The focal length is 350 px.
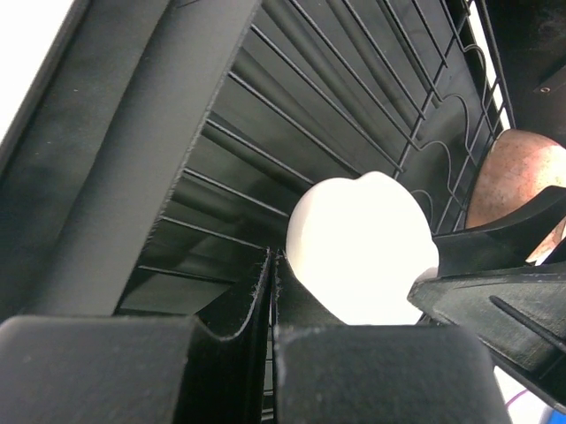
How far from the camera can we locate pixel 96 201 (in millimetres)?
111

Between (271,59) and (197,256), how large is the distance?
0.10 meters

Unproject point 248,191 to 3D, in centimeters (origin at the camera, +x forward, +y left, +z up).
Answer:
(16.7, 2.0, 1.1)

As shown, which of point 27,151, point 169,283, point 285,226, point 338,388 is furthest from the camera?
point 285,226

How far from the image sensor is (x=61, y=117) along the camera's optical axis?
0.10 metres

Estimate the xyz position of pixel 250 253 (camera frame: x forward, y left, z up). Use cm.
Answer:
(17.9, 2.0, -2.0)

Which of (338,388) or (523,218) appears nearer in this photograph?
(338,388)

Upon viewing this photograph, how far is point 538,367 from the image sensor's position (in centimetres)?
15.7

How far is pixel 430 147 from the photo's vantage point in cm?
25.1

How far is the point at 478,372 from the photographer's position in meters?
0.04

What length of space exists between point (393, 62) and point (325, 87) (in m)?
0.06

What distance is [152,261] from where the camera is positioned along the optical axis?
0.471 ft

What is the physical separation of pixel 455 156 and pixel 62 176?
0.27 m

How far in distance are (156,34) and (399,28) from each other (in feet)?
0.47

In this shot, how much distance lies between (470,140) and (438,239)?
0.11m

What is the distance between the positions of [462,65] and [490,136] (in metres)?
0.08

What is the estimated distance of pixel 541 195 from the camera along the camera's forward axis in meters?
0.22

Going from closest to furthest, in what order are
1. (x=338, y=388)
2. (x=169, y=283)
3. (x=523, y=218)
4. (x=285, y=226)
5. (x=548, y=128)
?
1. (x=338, y=388)
2. (x=169, y=283)
3. (x=285, y=226)
4. (x=523, y=218)
5. (x=548, y=128)

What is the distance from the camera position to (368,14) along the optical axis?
0.18 metres

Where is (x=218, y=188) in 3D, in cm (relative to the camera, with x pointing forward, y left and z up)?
(15.5, 3.1, 1.2)

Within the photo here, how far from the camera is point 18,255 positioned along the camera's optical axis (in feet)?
0.35

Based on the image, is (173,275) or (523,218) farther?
(523,218)

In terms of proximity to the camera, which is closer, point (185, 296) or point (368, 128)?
point (185, 296)
